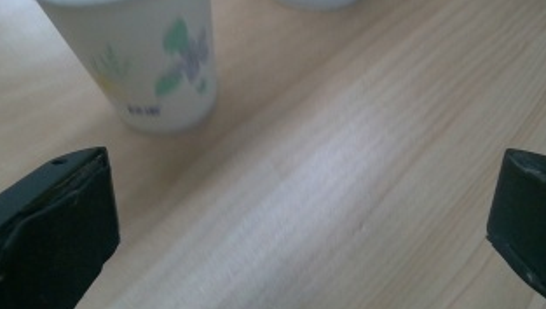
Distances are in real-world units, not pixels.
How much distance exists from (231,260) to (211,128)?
6.9cm

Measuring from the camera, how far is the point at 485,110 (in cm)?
19.3

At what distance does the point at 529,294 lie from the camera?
0.464 ft

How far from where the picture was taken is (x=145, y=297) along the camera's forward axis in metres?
0.144

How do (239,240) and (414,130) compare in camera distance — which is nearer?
(239,240)

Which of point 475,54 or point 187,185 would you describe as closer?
point 187,185

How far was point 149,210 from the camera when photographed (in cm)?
16.5

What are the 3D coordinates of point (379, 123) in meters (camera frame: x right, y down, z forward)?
(0.053, -0.016, 0.189)

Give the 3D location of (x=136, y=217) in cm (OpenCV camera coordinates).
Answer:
(-5.9, 2.7, 16.3)

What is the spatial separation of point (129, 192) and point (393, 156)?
122 mm

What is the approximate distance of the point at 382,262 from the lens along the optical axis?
15.0 cm

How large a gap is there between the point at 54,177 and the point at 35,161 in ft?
0.423

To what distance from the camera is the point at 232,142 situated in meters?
0.184

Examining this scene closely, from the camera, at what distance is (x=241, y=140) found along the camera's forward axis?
185mm

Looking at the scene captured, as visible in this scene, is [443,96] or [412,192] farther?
[443,96]

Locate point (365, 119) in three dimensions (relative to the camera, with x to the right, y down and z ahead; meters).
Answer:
(0.047, -0.018, 0.191)

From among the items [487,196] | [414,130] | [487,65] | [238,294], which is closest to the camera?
[238,294]

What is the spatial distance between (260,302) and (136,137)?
10.1 centimetres

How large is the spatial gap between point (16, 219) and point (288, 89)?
158 mm

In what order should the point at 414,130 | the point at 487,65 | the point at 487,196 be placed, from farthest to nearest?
the point at 487,65
the point at 414,130
the point at 487,196

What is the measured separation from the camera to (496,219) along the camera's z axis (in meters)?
0.083

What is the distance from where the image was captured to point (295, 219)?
161 mm

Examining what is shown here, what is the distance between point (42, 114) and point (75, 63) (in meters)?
0.038
